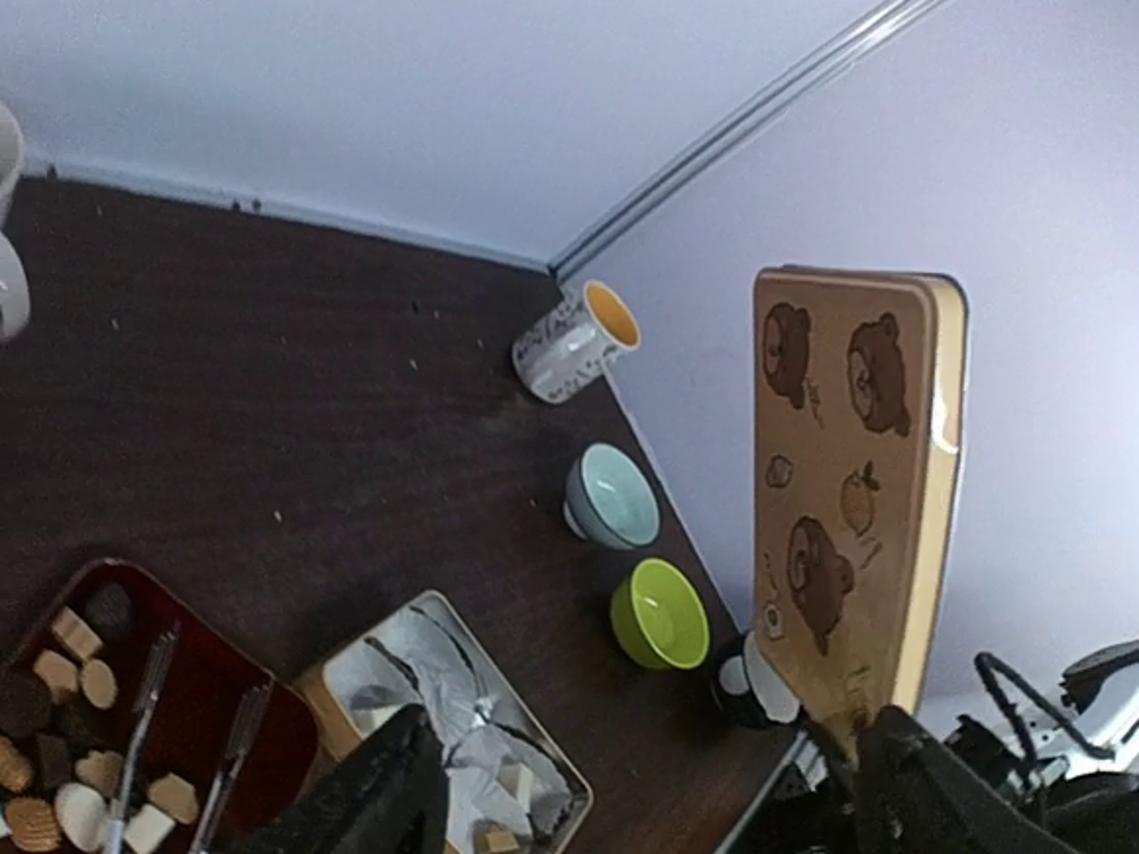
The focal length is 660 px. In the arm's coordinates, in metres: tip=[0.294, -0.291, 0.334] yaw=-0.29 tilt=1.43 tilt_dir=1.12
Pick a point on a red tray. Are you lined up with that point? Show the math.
Red tray: at (211, 672)
Going straight down, the gripper lands at: (177, 849)
Gap right in the image ~ -0.019 m (measured in the arm's xy plane; from this camera angle, the point appears right of the landing spot)
Gap up in the image ~ 0.104 m
Image right, in the arm's axes = (cos(yaw), sin(yaw)) = (cos(-0.29), sin(-0.29)) = (0.958, -0.286)
Image up, in the arm's axes = (-sin(yaw), cos(yaw)) = (0.286, 0.958)
Move = gap right * image right + gap up * image up = -0.019 * (0.958, -0.286) + 0.104 * (0.286, 0.958) = (0.012, 0.105) m
New position = tip + move = (0.294, -0.291) + (0.012, 0.105) = (0.306, -0.186) m
Distance to move = sqrt(0.012**2 + 0.105**2) = 0.106 m
Lined up (within 0.02 m)? 0.106 >= 0.02, so no
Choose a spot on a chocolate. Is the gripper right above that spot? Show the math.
Chocolate: at (110, 613)
Going straight down, the gripper lands at: (177, 849)
Gap right in the image ~ -0.085 m
Gap up in the image ~ 0.094 m
Image right, in the arm's axes = (cos(yaw), sin(yaw)) = (cos(-0.29), sin(-0.29)) = (0.958, -0.286)
Image up, in the arm's axes = (-sin(yaw), cos(yaw)) = (0.286, 0.958)
Move = gap right * image right + gap up * image up = -0.085 * (0.958, -0.286) + 0.094 * (0.286, 0.958) = (-0.055, 0.114) m
New position = tip + move = (0.294, -0.291) + (-0.055, 0.114) = (0.239, -0.177) m
Distance to move = sqrt((-0.055)**2 + 0.114**2) = 0.127 m
Lined up (within 0.02 m)? 0.127 >= 0.02, so no
